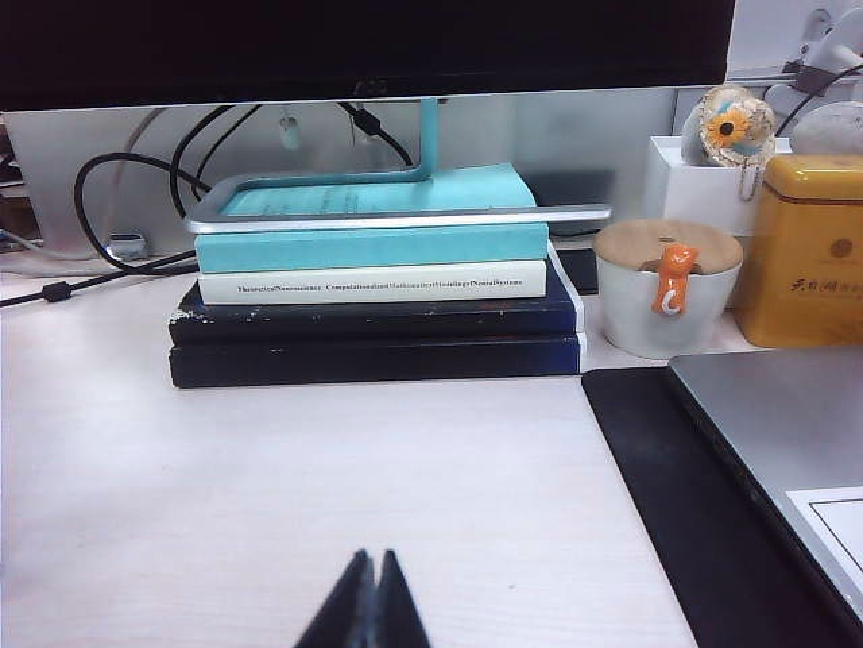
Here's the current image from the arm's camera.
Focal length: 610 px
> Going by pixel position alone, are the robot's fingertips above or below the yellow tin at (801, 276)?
below
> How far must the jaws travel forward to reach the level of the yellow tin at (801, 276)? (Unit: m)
0.335 m
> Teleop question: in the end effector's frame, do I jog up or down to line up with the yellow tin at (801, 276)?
down
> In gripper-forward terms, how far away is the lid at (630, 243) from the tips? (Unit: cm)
35.5 cm
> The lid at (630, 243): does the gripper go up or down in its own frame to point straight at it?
down
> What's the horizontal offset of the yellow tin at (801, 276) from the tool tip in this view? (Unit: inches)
10.2 in to the right
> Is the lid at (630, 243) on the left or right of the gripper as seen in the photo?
right
